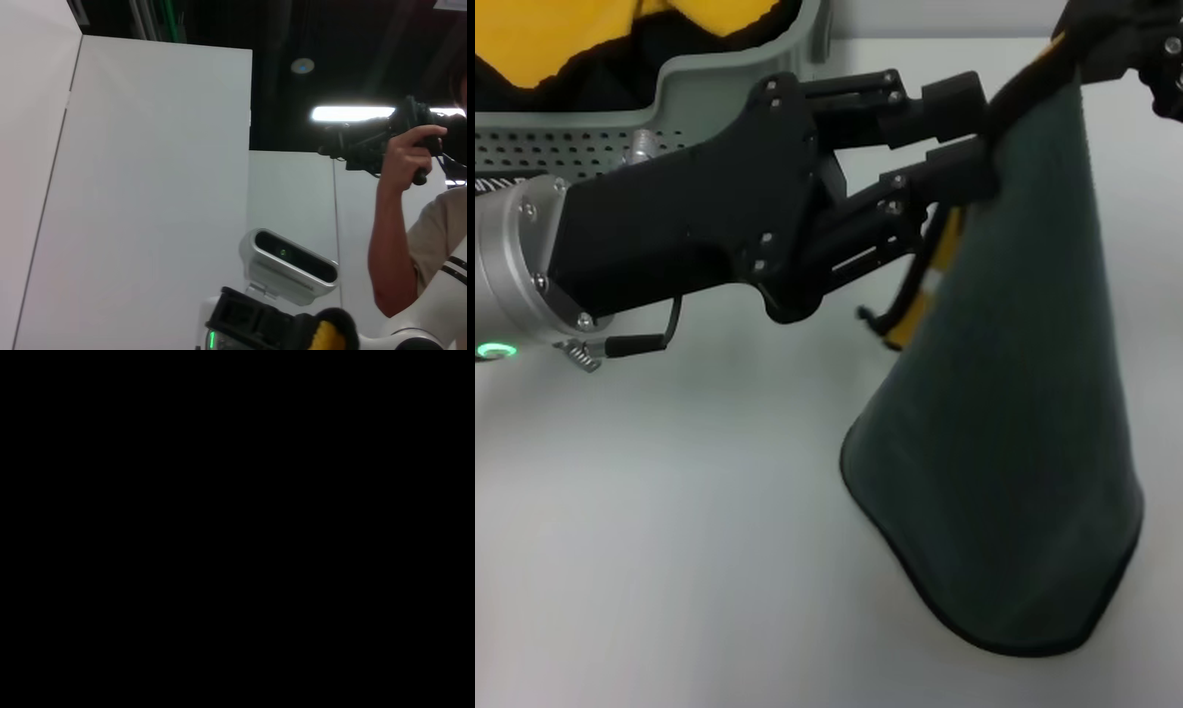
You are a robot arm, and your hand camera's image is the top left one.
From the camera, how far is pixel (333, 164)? Around 1.66 m
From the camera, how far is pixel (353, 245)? Around 1.52 m
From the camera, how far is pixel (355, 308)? Around 1.43 m
